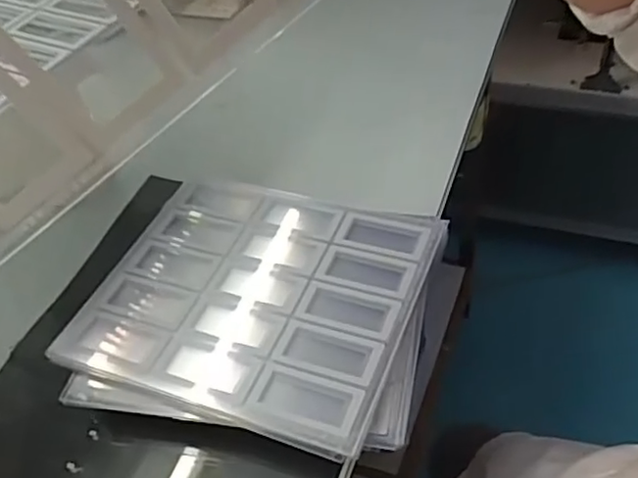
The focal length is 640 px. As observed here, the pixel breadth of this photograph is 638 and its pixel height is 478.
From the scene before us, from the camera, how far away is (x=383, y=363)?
0.488 metres

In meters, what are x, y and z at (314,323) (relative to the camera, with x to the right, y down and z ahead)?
(-0.004, 0.069, 0.518)

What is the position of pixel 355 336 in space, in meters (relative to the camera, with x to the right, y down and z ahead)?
(0.029, 0.077, 0.507)

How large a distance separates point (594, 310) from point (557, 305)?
9.0 centimetres

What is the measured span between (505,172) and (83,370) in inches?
46.27

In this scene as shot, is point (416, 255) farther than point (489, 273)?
No

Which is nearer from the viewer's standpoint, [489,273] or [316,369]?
[316,369]

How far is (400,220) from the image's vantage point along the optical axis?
23.30 inches

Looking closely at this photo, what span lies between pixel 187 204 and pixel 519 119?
3.209 ft

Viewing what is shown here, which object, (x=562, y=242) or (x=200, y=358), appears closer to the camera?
(x=200, y=358)

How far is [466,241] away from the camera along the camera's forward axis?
152.2 centimetres

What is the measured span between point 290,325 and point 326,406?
0.079 metres

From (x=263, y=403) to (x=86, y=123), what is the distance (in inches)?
11.89

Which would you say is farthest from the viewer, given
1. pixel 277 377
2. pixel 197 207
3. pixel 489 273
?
pixel 489 273

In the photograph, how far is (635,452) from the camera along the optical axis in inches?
22.14

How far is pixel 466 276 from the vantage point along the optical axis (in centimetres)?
144.9

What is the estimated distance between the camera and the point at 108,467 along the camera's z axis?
76.0 centimetres

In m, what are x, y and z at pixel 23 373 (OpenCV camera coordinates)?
(-0.370, 0.169, 0.813)

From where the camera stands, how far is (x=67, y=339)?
0.544m

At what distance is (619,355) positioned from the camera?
1.469 metres

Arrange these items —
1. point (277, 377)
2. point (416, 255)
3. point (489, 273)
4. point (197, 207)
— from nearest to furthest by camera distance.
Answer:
point (277, 377) → point (416, 255) → point (197, 207) → point (489, 273)

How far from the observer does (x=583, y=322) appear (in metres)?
1.502

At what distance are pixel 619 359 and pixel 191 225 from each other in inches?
47.82
